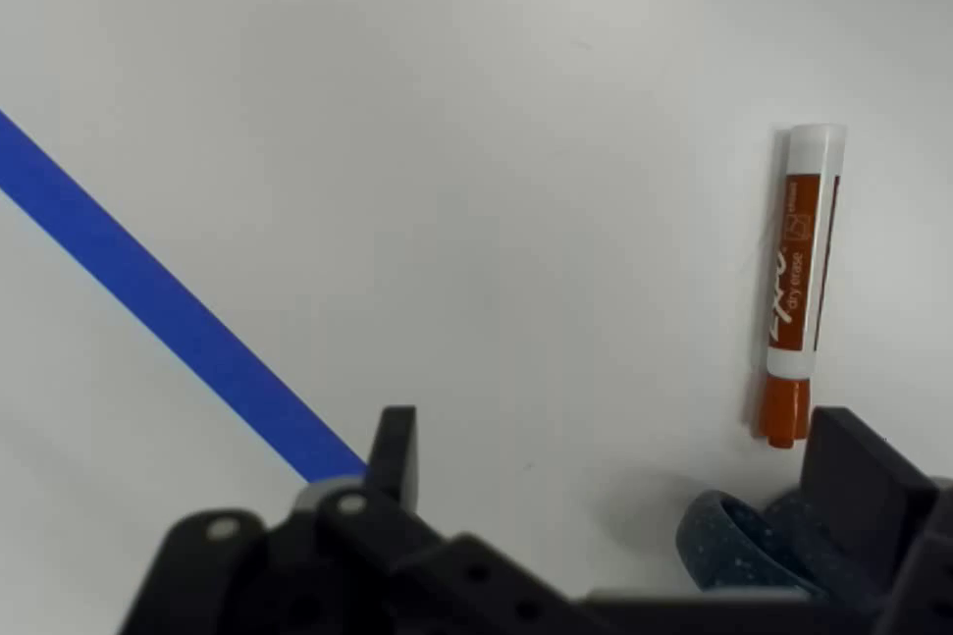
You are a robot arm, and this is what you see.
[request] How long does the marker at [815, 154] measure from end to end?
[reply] 124 millimeters
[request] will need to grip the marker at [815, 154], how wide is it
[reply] 19 millimeters
